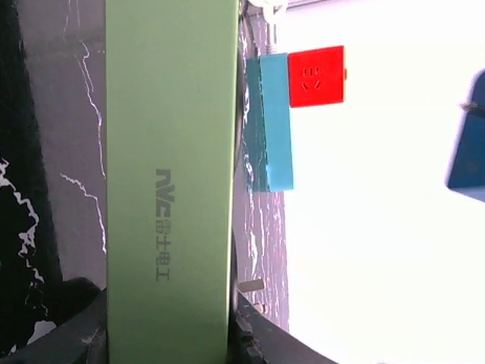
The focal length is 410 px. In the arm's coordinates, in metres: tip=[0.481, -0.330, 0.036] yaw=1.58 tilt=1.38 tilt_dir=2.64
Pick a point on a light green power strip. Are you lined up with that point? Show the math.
Light green power strip: at (172, 38)
Where the gripper would land if it went straight down: (117, 294)
Offset right in the picture ~ -0.071 m (measured in the arm's xy plane; from this camera angle, the point appears right of the landing spot)
Offset up in the picture ~ 0.050 m
Picture right, in the arm's axes = (cos(yaw), sin(yaw)) = (cos(1.58), sin(1.58)) = (-0.009, 1.000)
Picture up, in the arm's axes = (-sin(yaw), cos(yaw)) = (-1.000, -0.009)
Move = offset right * picture right + offset up * picture up = -0.071 * (-0.009, 1.000) + 0.050 * (-1.000, -0.009) = (-0.049, -0.071) m
New position = tip + move = (0.481, -0.330) + (-0.049, -0.071) = (0.432, -0.401) m
Length of the move = sqrt((-0.049)**2 + (-0.071)**2) = 0.086 m
Lined up (within 0.02 m)? 0.086 >= 0.02, so no
